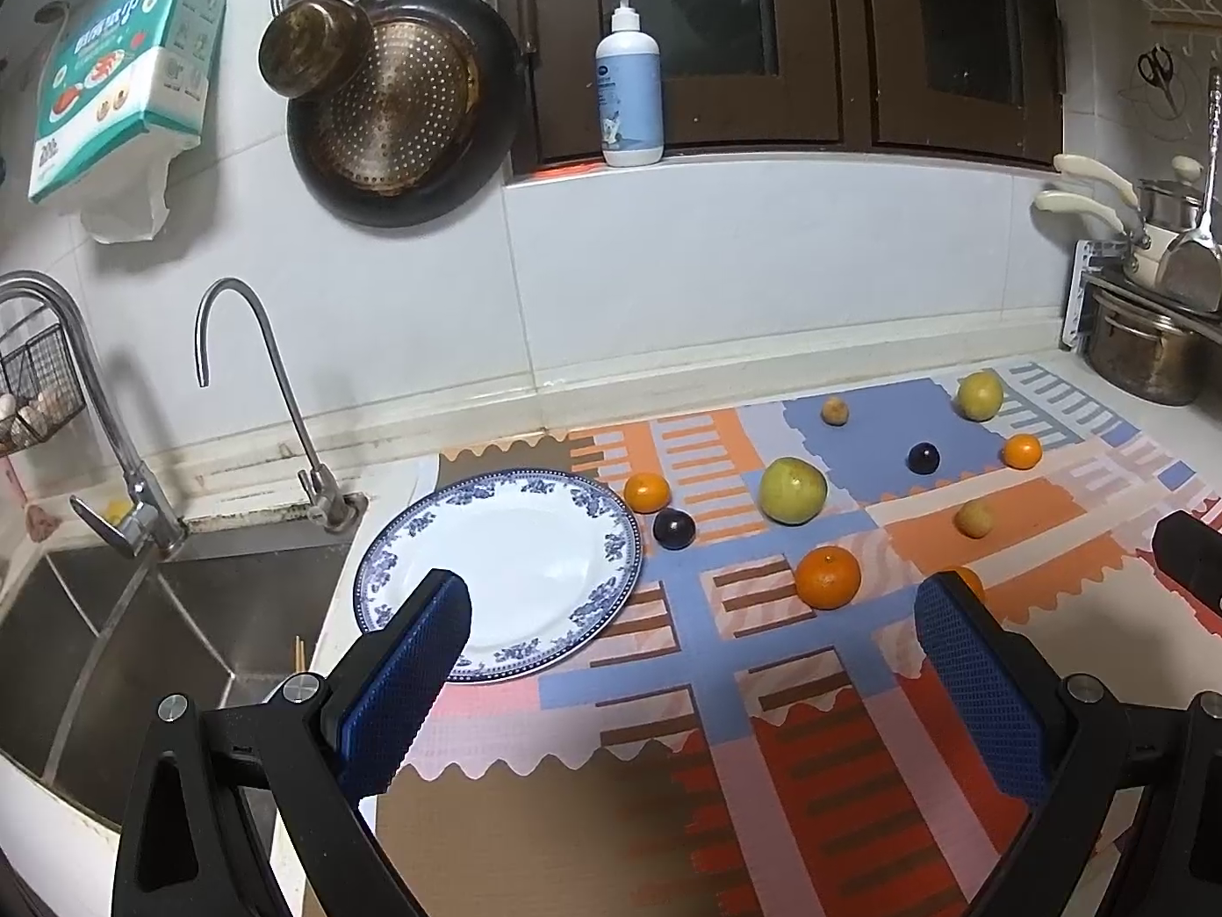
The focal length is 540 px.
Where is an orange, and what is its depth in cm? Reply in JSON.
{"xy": [828, 575], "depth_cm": 30.9}
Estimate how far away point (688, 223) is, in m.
0.490
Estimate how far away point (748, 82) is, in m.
0.495
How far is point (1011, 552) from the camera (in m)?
0.338
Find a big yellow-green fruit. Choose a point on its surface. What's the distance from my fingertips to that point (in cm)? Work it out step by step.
Where the fingertips would meet: at (691, 562), depth ≈ 13.1 cm
Big yellow-green fruit: at (794, 488), depth ≈ 37.3 cm
Ahead = object depth − fingertip depth = 37.3 − 13.1 = 24.2 cm
Right of the fingertips ≈ 7.2 cm
Down from the fingertips ≈ 1.2 cm
Distance = √(ahead² + right² + down²) = √(24.2² + 7.2² + 1.2²) = 25.3 cm
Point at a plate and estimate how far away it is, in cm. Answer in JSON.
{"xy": [545, 547], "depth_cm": 38.0}
